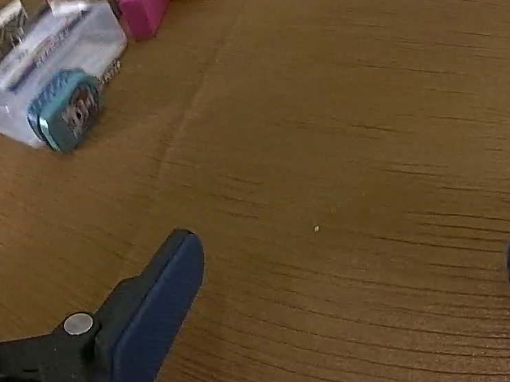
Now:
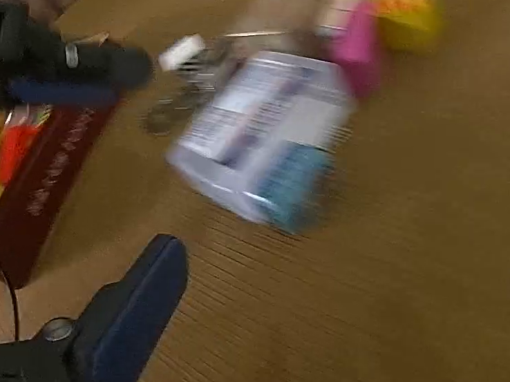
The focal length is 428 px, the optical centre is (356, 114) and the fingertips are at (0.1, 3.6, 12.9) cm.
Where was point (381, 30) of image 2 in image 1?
out of view
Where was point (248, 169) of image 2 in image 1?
[25, 91]
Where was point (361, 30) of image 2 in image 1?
out of view
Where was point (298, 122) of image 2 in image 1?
[73, 51]
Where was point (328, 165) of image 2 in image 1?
[91, 85]
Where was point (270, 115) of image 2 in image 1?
[52, 48]
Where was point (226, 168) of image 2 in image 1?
[10, 94]
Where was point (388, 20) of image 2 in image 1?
out of view
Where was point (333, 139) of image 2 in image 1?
[104, 70]
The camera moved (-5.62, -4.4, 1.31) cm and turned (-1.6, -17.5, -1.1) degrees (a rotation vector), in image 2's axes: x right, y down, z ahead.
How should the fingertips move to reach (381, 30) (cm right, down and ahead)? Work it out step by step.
Match in image 1: out of view, so can't triangulate
Estimated depth ~ 25.4 cm
Right of the camera = (x - centre x) * depth / focal length = (381 - 356) * 25.4 / 428 = 1.5 cm
Down from the camera = (y - centre y) * depth / focal length = (30 - 114) * 25.4 / 428 = -5.0 cm
From the fingertips = (right, down, depth) - fingertips = (1.5, -5.0, 25.4) - (0.1, 3.6, 12.9) = (1.4, -8.6, 12.5) cm
Between the fingers? no
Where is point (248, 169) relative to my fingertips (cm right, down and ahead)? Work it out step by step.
Match in image 1: (25, 91)
Lens distortion: too large to triangulate
Estimated depth ~ 19.1 cm
Right of the camera ~ -5.0 cm
Down from the camera ~ 2.5 cm
From the fingertips = (right, down, depth) - fingertips = (-5.0, 2.5, 19.1) - (0.1, 3.6, 12.9) = (-5.1, -1.1, 6.2) cm
Between the fingers? no
